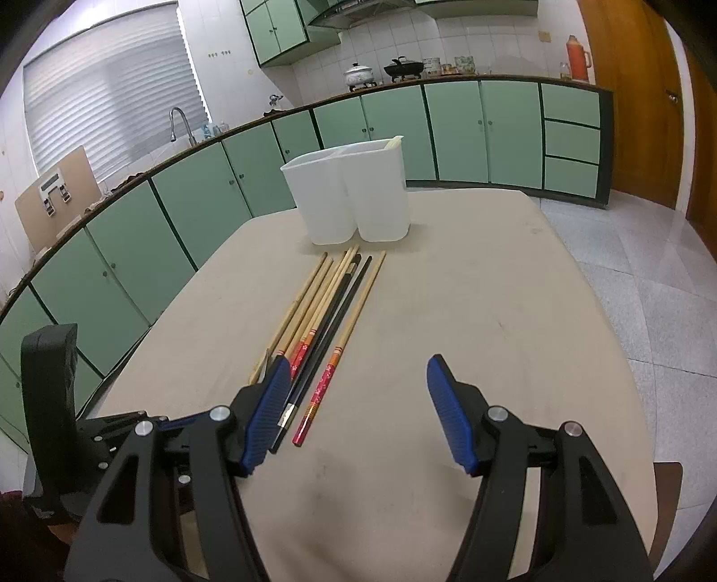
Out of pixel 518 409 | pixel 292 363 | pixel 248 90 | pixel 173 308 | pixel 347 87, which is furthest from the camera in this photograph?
pixel 347 87

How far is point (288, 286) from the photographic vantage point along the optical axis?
325 mm

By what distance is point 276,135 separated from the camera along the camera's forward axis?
1.624 meters

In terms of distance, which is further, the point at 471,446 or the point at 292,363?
the point at 292,363

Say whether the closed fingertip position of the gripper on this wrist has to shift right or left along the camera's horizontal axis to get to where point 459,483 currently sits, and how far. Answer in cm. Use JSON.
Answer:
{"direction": "right", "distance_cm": 5.8}

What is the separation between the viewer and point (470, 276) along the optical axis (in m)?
0.262

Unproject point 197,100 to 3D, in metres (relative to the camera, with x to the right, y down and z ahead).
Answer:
(-1.262, -1.509, 1.462)

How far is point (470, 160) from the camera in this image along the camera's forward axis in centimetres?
150.8

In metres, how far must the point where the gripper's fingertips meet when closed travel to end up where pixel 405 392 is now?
0.073

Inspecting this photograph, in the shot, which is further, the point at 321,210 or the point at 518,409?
the point at 321,210

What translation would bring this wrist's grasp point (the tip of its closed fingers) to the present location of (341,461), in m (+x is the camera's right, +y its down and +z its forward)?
(-0.013, 0.073, 0.025)

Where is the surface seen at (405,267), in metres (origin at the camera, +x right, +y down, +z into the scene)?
(0.050, -0.028, 0.298)

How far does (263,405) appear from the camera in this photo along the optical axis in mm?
84

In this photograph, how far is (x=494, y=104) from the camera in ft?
3.826

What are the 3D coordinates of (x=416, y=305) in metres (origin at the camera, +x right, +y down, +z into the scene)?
(0.053, 0.011, 0.250)

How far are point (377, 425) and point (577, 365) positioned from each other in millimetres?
159

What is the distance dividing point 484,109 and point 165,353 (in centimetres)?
177.8

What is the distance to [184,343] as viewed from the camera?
0.287m

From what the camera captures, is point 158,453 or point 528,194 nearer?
point 158,453

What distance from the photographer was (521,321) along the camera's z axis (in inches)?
8.00

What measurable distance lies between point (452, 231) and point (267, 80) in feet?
8.690

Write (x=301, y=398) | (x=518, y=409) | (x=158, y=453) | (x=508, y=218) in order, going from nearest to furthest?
(x=158, y=453)
(x=518, y=409)
(x=301, y=398)
(x=508, y=218)

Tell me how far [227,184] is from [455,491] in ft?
5.637

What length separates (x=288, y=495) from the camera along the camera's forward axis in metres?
0.140

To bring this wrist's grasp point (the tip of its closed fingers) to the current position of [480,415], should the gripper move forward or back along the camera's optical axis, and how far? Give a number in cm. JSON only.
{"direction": "back", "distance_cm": 5.3}

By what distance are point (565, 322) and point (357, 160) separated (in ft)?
0.869

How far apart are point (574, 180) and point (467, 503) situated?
1801 millimetres
